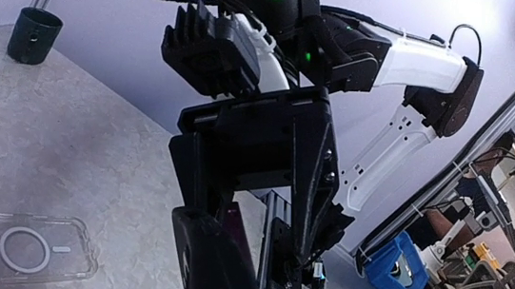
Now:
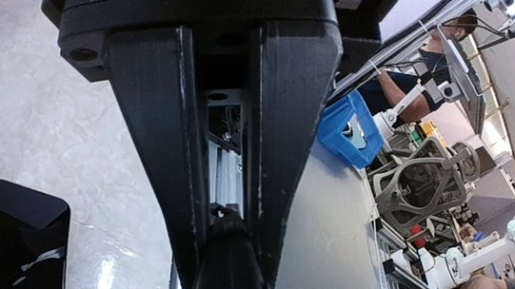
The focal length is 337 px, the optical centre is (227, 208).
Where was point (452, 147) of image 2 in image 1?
[502, 268]
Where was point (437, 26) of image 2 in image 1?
[469, 164]
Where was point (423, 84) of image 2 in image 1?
[462, 219]
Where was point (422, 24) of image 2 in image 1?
[456, 164]
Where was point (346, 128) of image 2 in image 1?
[394, 268]
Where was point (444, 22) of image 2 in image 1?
[474, 159]
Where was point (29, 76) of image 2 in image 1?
[133, 228]
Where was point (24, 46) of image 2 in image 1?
[127, 200]
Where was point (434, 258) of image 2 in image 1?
out of view
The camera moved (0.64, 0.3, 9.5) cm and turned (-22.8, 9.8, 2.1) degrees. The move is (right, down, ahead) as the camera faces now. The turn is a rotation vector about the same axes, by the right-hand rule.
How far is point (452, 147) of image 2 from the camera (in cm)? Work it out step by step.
Same point in image 1: (502, 268)
Lens distortion: too large to triangulate
Depth ≈ 188.6 cm
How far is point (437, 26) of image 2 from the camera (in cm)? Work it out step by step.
Same point in image 1: (469, 164)
Lens distortion: too large to triangulate
Depth ≈ 53.0 cm
